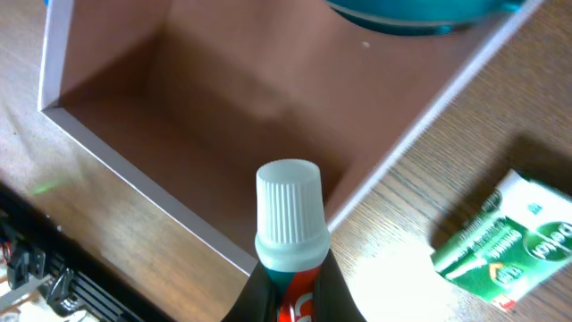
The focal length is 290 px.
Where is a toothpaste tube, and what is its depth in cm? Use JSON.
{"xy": [292, 233], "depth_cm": 7.2}
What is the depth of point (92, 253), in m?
0.393
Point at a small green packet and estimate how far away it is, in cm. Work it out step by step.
Location: (509, 249)
Edges: (470, 291), (561, 193)
Apparent span = sqrt((561 - 470)^2 + (291 - 193)^2) = 134 px
True span ≈ 8.5 cm
Depth = focal length * true span / apparent span = 290 * 8.5 / 134 = 18.4 cm
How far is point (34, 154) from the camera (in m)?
0.362
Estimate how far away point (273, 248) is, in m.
0.073
